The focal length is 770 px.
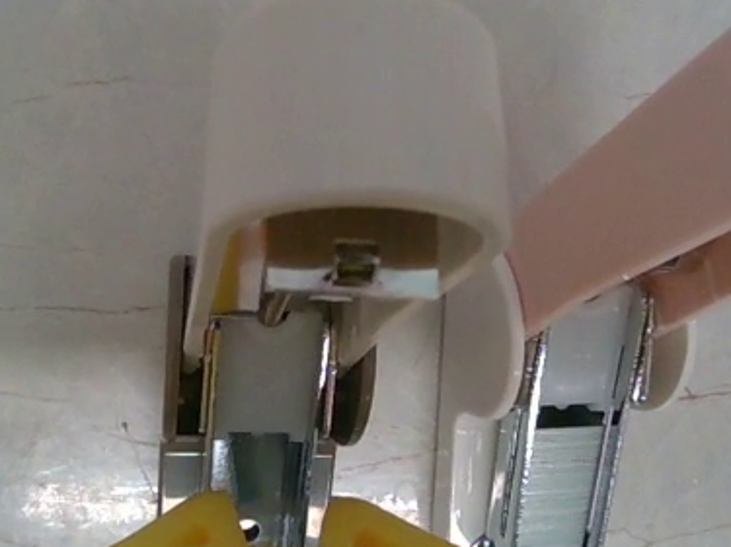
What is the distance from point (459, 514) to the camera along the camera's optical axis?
127 millimetres

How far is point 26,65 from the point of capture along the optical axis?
103 mm

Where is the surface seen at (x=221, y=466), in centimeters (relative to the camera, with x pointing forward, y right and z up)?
(10.4, -2.0, -2.7)

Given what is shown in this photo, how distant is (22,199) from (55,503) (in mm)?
50

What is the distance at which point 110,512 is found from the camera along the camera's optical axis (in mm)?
123

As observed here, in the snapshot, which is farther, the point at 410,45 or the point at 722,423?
the point at 722,423

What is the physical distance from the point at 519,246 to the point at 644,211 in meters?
0.029

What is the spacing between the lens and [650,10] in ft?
0.403

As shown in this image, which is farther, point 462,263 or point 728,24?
point 728,24

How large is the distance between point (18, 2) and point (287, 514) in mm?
81

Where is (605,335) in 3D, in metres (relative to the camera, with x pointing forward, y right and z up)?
(0.110, 0.033, -0.009)

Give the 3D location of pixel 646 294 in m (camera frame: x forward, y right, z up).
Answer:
(0.109, 0.038, -0.003)

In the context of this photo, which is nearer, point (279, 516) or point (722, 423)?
point (279, 516)

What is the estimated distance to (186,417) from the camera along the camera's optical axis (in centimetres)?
10.8

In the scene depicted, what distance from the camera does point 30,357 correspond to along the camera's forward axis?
11.4cm

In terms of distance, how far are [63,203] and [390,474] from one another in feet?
0.230

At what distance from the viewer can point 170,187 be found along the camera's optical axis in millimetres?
112

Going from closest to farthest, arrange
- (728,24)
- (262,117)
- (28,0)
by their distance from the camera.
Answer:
(262,117)
(28,0)
(728,24)

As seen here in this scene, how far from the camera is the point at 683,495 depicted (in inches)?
5.80

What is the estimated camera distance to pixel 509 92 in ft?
0.396

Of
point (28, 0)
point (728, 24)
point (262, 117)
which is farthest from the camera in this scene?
point (728, 24)

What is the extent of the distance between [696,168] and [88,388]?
0.297ft

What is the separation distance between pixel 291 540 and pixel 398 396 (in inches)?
1.29
